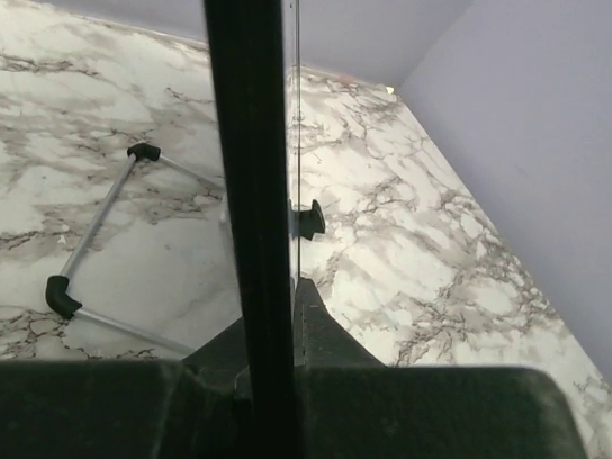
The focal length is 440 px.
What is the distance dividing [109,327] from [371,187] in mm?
348

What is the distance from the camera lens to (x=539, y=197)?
64.4cm

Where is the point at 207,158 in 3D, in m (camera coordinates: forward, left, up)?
(0.388, 0.086, 0.063)

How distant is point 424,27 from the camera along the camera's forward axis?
689 millimetres

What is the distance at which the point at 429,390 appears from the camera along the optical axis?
33 mm

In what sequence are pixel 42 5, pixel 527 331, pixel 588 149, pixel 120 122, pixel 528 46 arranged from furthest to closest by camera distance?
pixel 528 46
pixel 588 149
pixel 527 331
pixel 42 5
pixel 120 122

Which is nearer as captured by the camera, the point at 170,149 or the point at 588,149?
the point at 170,149

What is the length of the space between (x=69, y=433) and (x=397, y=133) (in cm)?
66.9

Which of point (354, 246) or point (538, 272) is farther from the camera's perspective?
point (538, 272)

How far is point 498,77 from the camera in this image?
672mm

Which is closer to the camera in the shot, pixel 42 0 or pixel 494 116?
pixel 42 0

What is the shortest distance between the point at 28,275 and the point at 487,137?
651 millimetres

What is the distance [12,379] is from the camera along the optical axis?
3.4cm

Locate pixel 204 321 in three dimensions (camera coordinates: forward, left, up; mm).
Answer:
(291, 67, -61)

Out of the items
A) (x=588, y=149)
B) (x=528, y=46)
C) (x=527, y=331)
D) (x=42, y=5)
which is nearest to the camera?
(x=42, y=5)

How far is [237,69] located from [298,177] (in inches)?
16.08

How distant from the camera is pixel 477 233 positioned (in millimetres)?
617

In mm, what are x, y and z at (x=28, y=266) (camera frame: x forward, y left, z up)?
(248, 157, -21)

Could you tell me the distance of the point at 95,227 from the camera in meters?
0.28

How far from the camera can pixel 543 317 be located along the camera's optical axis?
577mm

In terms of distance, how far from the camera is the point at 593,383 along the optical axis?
21.56 inches

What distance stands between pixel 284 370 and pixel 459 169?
0.72 metres

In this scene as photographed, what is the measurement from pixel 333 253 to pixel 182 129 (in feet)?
0.57
